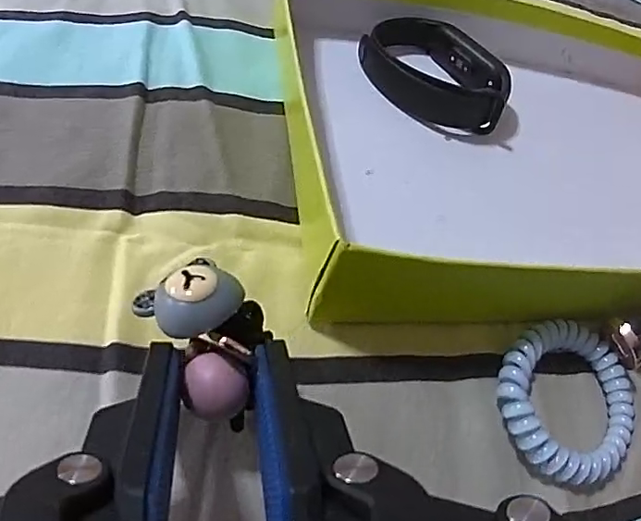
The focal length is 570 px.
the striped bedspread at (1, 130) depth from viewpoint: 16.8 cm
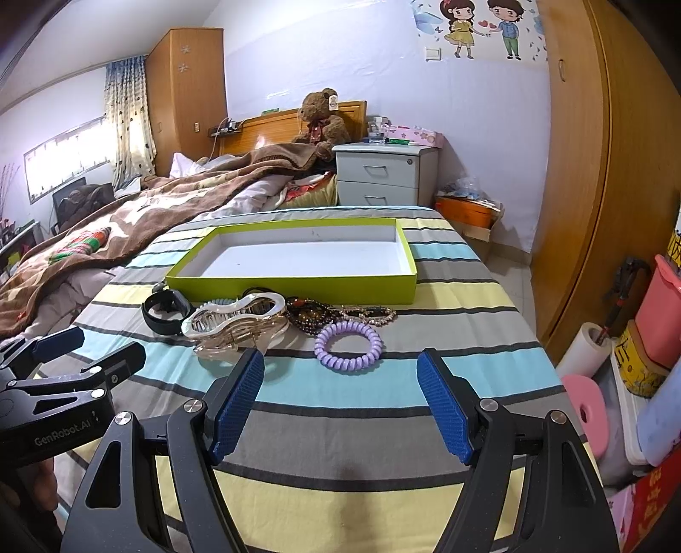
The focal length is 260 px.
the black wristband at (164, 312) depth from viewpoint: 25.7 cm
